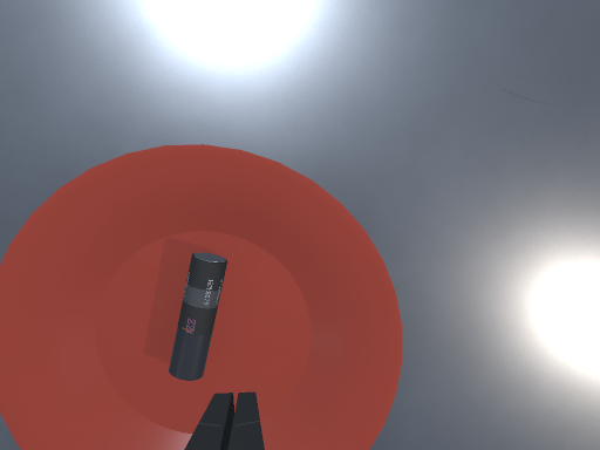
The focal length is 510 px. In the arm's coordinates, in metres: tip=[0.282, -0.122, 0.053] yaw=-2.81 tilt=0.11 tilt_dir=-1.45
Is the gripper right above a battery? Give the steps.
Battery: pixel (197, 315)
Going straight down, the gripper lands at: (261, 253)
Gap right in the picture ≈ -0.025 m
Gap up in the picture ≈ -0.021 m
Picture right, in the arm's axes = (cos(yaw), sin(yaw)) = (cos(-2.81), sin(-2.81)) = (-0.946, -0.326)
Picture up, in the arm's axes = (-sin(yaw), cos(yaw)) = (0.326, -0.946)
Move = gap right × picture right + gap up × picture up = -0.025 × (-0.946, -0.326) + (-0.021) × (0.326, -0.946) = (0.017, 0.028) m
New position = tip + move = (0.282, -0.122) + (0.017, 0.028) = (0.299, -0.094) m
Distance to move = √(0.017² + 0.028²) = 0.033 m
Lined up (within 0.02 m)? 0.033 ≥ 0.02, so no
